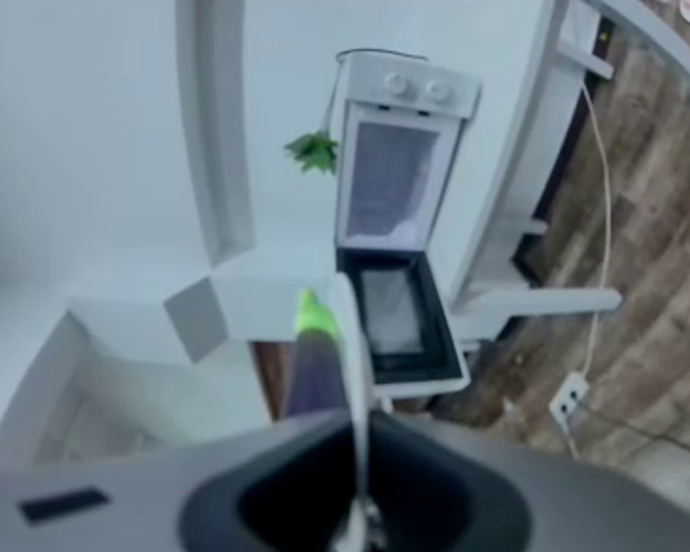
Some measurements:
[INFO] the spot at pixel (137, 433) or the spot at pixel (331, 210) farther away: The spot at pixel (137, 433)
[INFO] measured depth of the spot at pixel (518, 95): 34.5 centimeters
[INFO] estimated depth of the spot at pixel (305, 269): 110.8 centimeters
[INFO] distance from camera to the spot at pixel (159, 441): 240.4 centimeters
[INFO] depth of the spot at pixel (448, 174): 58.2 centimeters
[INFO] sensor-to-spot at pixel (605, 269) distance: 81.4 centimeters
